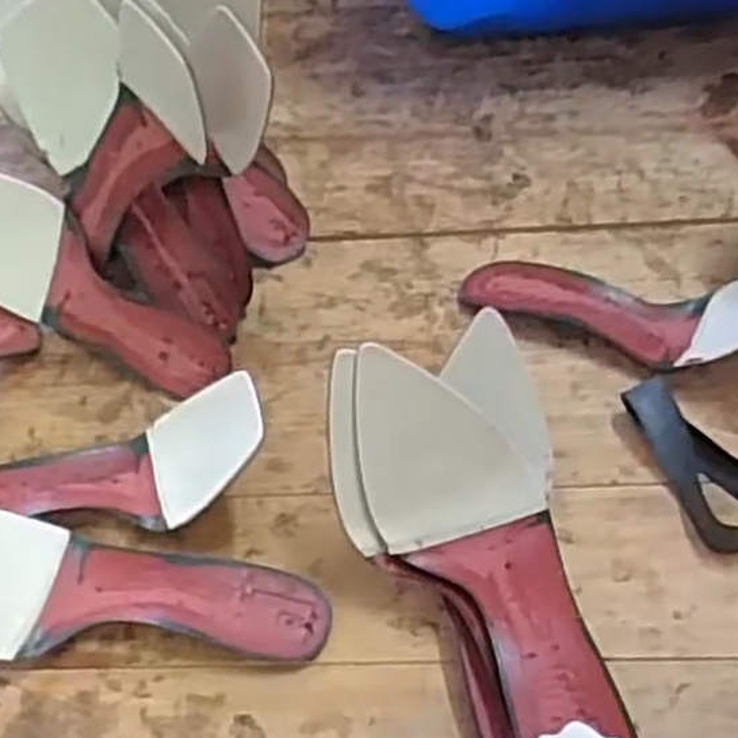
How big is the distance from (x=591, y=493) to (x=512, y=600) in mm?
121

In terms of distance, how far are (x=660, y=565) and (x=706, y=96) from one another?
1.664 ft

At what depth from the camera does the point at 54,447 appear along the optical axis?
66.6 cm

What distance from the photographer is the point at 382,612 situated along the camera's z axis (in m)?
0.558

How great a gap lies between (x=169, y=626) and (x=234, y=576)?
0.046 meters

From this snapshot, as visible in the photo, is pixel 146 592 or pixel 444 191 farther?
pixel 444 191

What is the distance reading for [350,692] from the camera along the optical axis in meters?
0.522

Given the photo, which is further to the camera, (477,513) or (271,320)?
(271,320)

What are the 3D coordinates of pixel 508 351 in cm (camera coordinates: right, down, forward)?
(8.1, -0.7, 60.0)

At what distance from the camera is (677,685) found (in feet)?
1.717

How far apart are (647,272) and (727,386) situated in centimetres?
11.9

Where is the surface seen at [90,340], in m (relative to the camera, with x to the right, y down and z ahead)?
(-0.199, -0.017, 0.725)

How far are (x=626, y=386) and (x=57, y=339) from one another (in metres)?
0.398

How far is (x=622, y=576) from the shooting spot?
1.867 ft

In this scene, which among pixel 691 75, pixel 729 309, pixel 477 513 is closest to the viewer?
pixel 477 513

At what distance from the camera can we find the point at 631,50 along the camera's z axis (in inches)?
38.73

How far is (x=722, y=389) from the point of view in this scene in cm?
67.0

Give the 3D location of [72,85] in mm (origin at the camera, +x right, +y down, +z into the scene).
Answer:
(-201, -186, 715)

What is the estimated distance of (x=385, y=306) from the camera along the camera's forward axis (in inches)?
29.26

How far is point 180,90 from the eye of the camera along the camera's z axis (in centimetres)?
62.0

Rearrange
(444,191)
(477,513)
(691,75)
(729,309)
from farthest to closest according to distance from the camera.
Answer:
(691,75) → (444,191) → (729,309) → (477,513)

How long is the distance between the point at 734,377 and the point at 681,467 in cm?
10.4

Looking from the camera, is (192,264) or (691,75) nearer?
(192,264)
